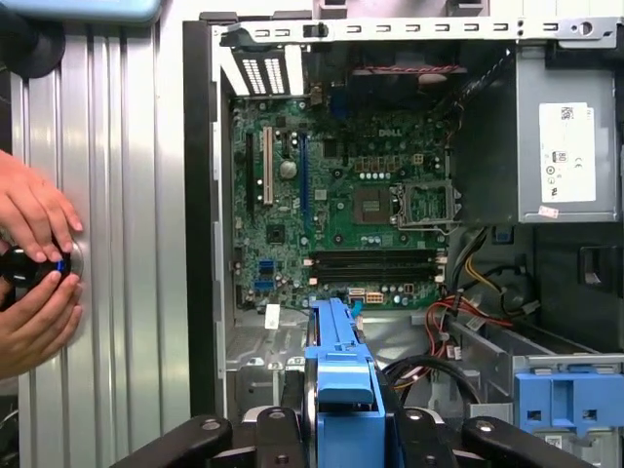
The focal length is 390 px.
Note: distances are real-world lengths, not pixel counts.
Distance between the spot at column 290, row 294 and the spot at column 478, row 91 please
29 centimetres

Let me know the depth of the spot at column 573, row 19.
29 centimetres

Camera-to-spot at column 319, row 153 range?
45 centimetres

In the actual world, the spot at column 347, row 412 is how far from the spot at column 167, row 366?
42 centimetres

